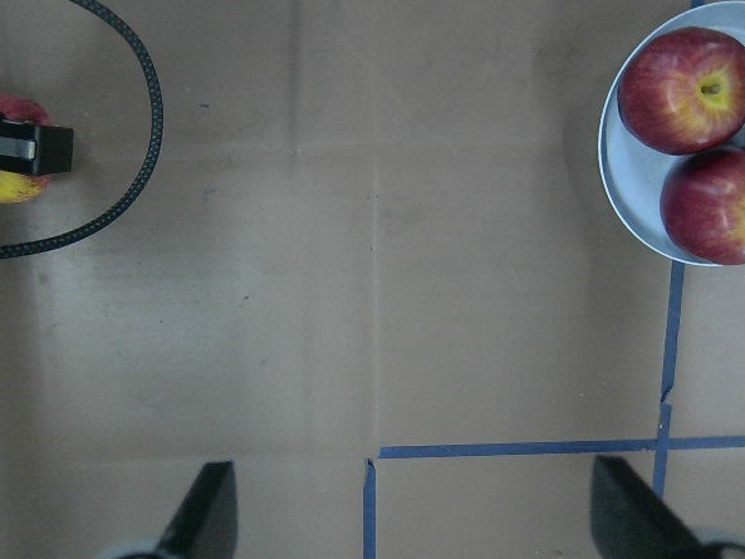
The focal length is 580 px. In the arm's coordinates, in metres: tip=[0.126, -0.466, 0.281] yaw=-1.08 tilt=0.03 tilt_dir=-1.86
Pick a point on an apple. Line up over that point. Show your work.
Apple: pixel (689, 86)
Going straight down, the gripper lands at: (375, 296)
Gap right in the picture ≈ 0.191 m
Gap up in the picture ≈ 0.138 m
Picture right, in the arm's axes = (cos(yaw), sin(yaw)) = (cos(-1.08), sin(-1.08)) = (0.471, -0.882)
Picture up, in the arm's axes = (-sin(yaw), cos(yaw)) = (0.882, 0.471)
Move = gap right × picture right + gap up × picture up = 0.191 × (0.471, -0.882) + 0.138 × (0.882, 0.471) = (0.212, -0.103) m
Goal = tip + move = (0.126, -0.466) + (0.212, -0.103) = (0.338, -0.569) m
Length of the move = √(0.212² + (-0.103)²) = 0.236 m
Lined up before moving (within 0.02 m)? 0.236 ≥ 0.02, so no
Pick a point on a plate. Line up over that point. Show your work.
Plate: pixel (633, 168)
Going straight down, the gripper lands at: (375, 296)
Gap right in the picture ≈ 0.191 m
Gap up in the picture ≈ 0.092 m
Picture right, in the arm's axes = (cos(yaw), sin(yaw)) = (cos(-1.08), sin(-1.08)) = (0.471, -0.882)
Picture up, in the arm's axes = (-sin(yaw), cos(yaw)) = (0.882, 0.471)
Move = gap right × picture right + gap up × picture up = 0.191 × (0.471, -0.882) + 0.092 × (0.882, 0.471) = (0.171, -0.125) m
Goal = tip + move = (0.126, -0.466) + (0.171, -0.125) = (0.297, -0.591) m
Length of the move = √(0.171² + (-0.125)²) = 0.212 m
Lined up before moving (within 0.02 m)? 0.212 ≥ 0.02, so no
